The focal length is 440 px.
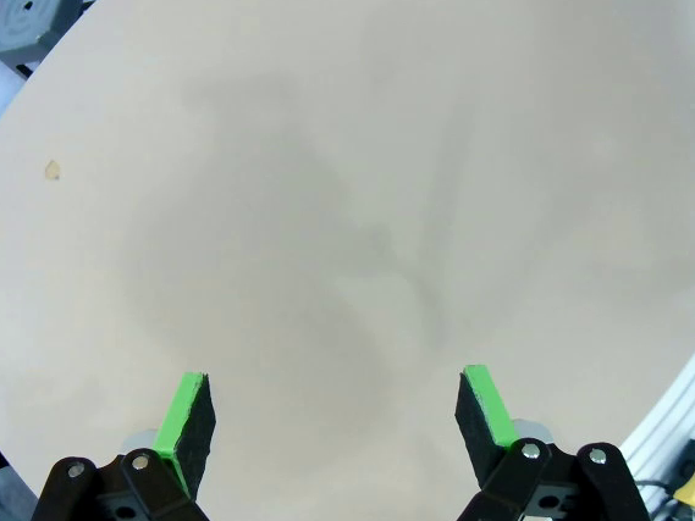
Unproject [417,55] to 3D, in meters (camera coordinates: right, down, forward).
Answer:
(0.052, -0.150, 0.299)

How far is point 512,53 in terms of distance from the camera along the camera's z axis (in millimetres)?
296

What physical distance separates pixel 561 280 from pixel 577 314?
0.029 meters

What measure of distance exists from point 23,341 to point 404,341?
1.055 feet

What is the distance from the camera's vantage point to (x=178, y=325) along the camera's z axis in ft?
1.000

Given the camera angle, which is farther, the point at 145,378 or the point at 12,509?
the point at 12,509

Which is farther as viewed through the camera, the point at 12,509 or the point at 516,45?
the point at 12,509

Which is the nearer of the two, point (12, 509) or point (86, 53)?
point (86, 53)

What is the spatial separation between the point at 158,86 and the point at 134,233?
117mm

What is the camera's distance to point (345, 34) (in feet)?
0.987

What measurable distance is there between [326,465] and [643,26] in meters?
0.453

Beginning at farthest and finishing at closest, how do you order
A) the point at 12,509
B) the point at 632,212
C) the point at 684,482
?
1. the point at 12,509
2. the point at 684,482
3. the point at 632,212

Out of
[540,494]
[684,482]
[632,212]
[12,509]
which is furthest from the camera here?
[12,509]

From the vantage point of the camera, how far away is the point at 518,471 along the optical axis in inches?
3.46

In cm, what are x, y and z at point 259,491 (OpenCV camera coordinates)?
(-6.6, 17.6, 30.2)

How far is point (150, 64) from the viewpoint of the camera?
30.7 centimetres

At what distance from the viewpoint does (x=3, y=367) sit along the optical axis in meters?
0.311

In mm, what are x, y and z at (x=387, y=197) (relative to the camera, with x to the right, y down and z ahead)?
(28, -43, 300)

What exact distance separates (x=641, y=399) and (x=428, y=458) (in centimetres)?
18.2

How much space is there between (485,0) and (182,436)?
1.153 feet

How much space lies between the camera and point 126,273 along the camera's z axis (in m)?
0.307

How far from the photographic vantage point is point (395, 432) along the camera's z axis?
0.981ft

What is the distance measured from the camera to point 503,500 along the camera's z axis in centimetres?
7.9
